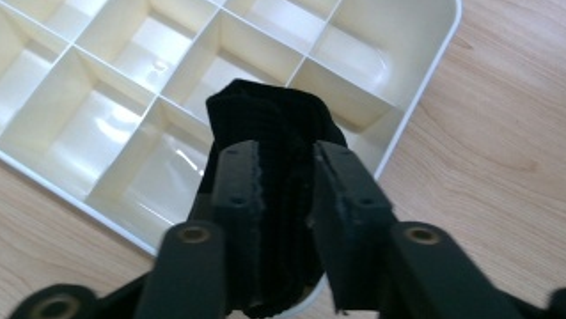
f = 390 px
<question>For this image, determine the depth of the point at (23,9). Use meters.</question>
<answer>approx. 0.229 m</answer>
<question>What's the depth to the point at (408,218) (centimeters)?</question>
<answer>approx. 25.6 cm</answer>
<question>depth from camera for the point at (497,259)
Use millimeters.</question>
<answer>approx. 258 mm</answer>
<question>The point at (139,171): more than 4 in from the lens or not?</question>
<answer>yes</answer>
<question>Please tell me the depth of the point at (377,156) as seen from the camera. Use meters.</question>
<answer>approx. 0.195 m</answer>
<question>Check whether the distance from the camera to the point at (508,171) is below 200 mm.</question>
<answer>no</answer>
